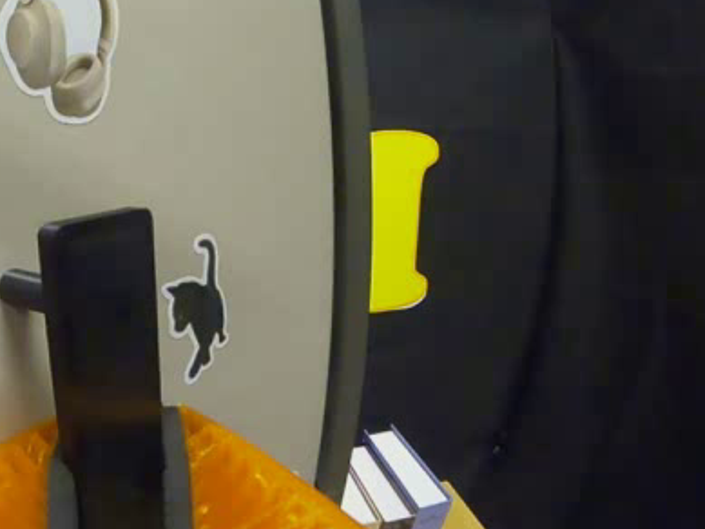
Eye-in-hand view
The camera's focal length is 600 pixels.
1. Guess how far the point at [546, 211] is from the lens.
78.6 centimeters.
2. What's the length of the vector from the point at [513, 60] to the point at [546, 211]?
Looks like 22.8 centimeters.
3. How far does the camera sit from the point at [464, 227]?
Roughly 73.9 centimeters from the viewpoint.
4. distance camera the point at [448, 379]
Close to 79.5 centimeters.
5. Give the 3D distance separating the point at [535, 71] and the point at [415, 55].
It's about 19.1 centimeters.
